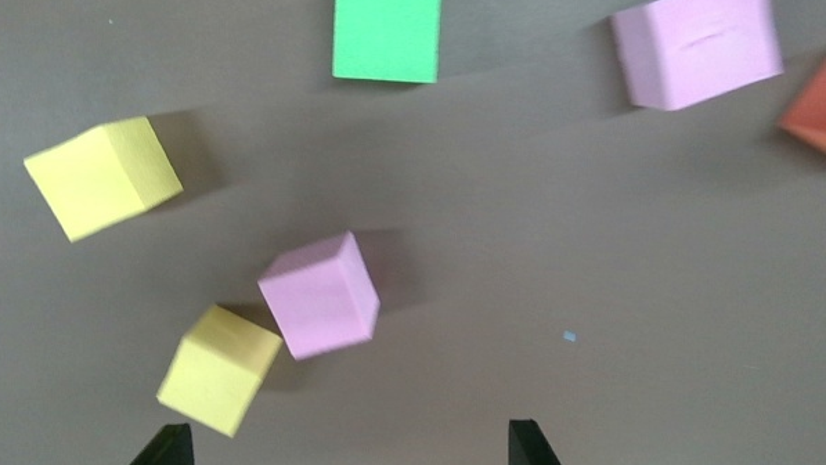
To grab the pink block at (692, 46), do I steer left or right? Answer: Right.
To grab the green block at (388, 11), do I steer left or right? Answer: Right.
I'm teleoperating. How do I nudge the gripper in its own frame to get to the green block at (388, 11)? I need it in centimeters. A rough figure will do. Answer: Right 1 cm, up 17 cm, forward 16 cm.
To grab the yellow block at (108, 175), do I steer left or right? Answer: Left.
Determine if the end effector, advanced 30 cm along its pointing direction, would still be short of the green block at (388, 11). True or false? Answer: False.
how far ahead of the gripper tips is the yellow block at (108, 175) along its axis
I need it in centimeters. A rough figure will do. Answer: Around 19 cm.
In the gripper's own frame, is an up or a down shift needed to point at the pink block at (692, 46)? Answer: Up.
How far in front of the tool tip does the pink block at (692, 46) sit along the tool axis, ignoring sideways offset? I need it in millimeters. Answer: Around 155 mm.
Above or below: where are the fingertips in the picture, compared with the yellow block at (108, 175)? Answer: Below.
